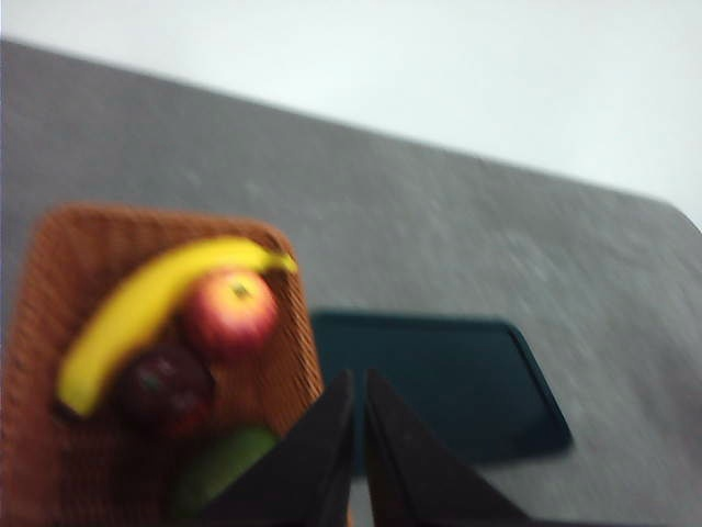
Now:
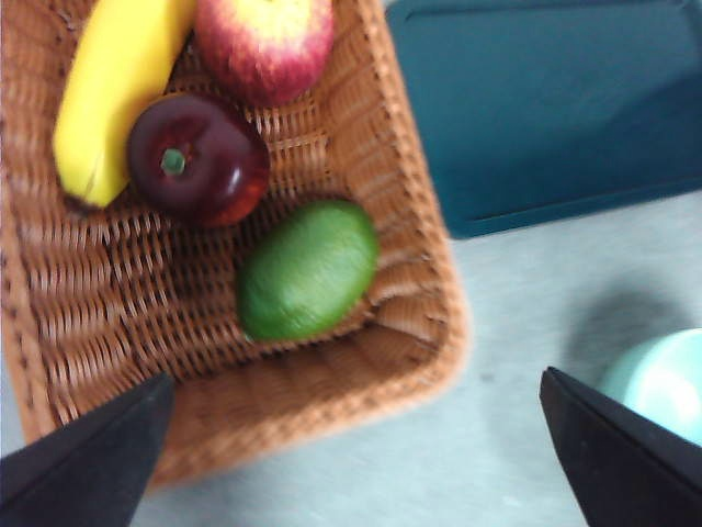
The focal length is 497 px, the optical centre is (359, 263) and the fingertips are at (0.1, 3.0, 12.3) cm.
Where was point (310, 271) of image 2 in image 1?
[231, 473]
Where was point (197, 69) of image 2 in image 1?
[176, 340]
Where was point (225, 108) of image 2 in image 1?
[195, 355]
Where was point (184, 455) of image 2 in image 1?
out of view
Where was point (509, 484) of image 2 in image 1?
out of view
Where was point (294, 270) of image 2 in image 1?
[218, 471]
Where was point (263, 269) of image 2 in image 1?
[195, 469]
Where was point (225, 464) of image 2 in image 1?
out of view
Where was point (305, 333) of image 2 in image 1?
out of view
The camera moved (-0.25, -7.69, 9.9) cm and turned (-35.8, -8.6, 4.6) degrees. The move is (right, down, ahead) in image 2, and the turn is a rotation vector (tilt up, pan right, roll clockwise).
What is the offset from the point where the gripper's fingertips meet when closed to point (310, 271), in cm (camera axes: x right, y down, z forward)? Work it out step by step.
Match in image 1: (231, 473)
Lens distortion: small
Corrected for the turn = (231, 473) rotated by (35.8, 8.6, -4.6) degrees = (319, 154)
Shift in y = 154 - 271 = -117 px
Pixels from centre = 154 - 263 = -109 px
Depth = (focal length × move down - pixels from centre × move ahead) / shift = (497 × (-7.69) - (-109) × 9.9) / (-117) = (-3821.93 - (-1079.1)) / (-117) = -2742.83 / (-117) = 23.4 cm
Right of the camera = (x - centre x) × depth / focal length = (310 - 359) × 23.4 / 497 = -2.3 cm
Down from the camera = (y - centre y) × depth / focal length = (271 - 263) × 23.4 / 497 = 0.4 cm
From the fingertips = (right, down, depth) - fingertips = (-2.3, 0.4, 23.4) - (0.1, 3.0, 12.3) = (-2.4, -2.6, 11.1) cm
Would closing now pinch that exact spot? no
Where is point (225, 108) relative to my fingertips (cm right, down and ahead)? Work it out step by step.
Match in image 1: (195, 355)
Lens distortion: small
Corrected for the turn = (195, 355) rotated by (35.8, 8.6, -4.6) degrees = (262, 41)
Shift in y = 41 - 108 = -67 px
Pixels from centre = 41 - 263 = -222 px
Depth = (focal length × move down - pixels from centre × move ahead) / shift = (497 × (-7.69) - (-222) × 9.9) / (-67) = (-3821.93 - (-2197.8)) / (-67) = -1624.13 / (-67) = 24.2 cm
Right of the camera = (x - centre x) × depth / focal length = (225 - 359) × 24.2 / 497 = -6.5 cm
Down from the camera = (y - centre y) × depth / focal length = (108 - 263) × 24.2 / 497 = -7.5 cm
From the fingertips = (right, down, depth) - fingertips = (-6.5, -7.5, 24.2) - (0.1, 3.0, 12.3) = (-6.6, -10.5, 11.9) cm
Would closing now pinch that exact spot? no
